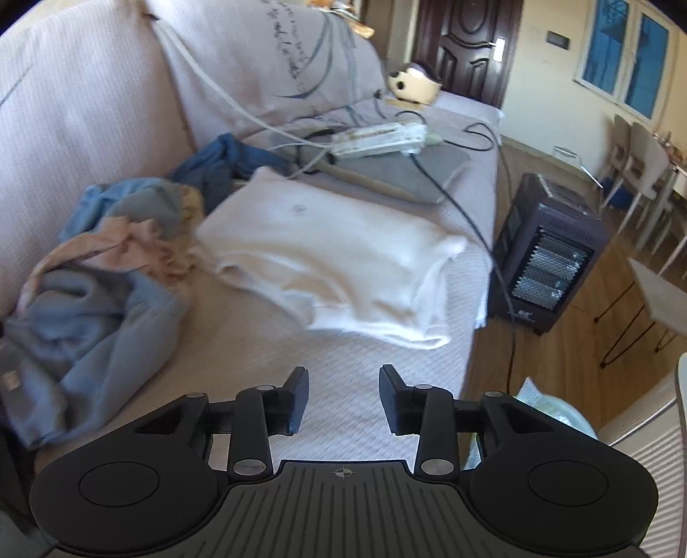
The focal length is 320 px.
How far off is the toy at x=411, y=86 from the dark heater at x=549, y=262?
1065 millimeters
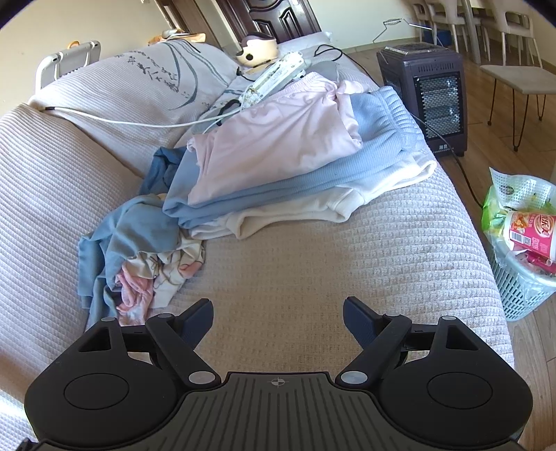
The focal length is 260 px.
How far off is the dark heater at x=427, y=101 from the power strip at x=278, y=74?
516 millimeters
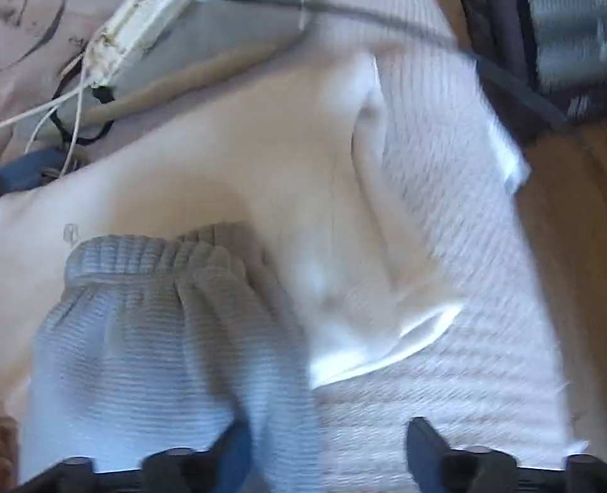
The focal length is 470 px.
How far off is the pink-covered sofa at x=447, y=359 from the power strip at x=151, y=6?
405 millimeters
